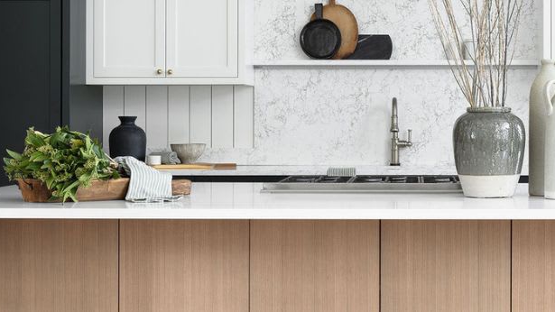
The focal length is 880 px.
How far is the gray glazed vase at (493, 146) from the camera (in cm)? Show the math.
Endpoints: (489, 107), (489, 197)
Physical size ≈ 18.5 cm
Size in the image = 197 − 107 = 90 px
Depth = focal length × physical size ÷ size in the image = 880 × 18.5 ÷ 90 = 180.9 cm
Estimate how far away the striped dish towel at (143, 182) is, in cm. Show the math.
Endpoints: (113, 159), (181, 195)
Physical size ≈ 15.1 cm
Size in the image = √((181 − 113)² + (195 − 159)²) = 77 px
Depth = focal length × physical size ÷ size in the image = 880 × 15.1 ÷ 77 = 172.6 cm
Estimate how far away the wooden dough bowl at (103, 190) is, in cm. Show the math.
Endpoints: (18, 190), (192, 190)
Physical size ≈ 33.6 cm
Size in the image = 192 − 18 = 174 px
Depth = focal length × physical size ÷ size in the image = 880 × 33.6 ÷ 174 = 169.9 cm
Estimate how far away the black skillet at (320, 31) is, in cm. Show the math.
Endpoints: (320, 3), (320, 59)
Physical size ≈ 26.0 cm
Size in the image = 59 − 3 = 56 px
Depth = focal length × physical size ÷ size in the image = 880 × 26.0 ÷ 56 = 408.6 cm
